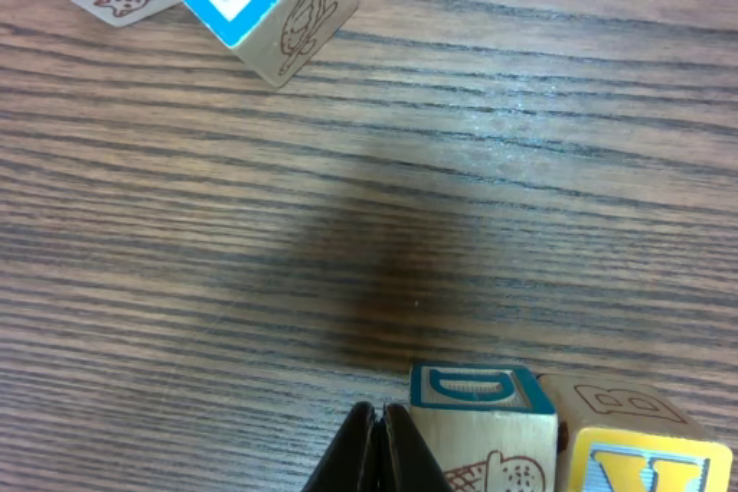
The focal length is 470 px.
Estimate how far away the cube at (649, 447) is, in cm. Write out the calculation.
Physical size ≈ 3.1 cm
Edge pixels: (559, 447), (728, 447)
Size in the image = 728 - 559 = 169 px
Depth = focal length · physical size / size in the image = 470 · 3.1 / 169 = 8.6 cm
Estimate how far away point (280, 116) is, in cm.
12.0
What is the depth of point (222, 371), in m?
0.13
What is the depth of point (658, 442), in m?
0.09
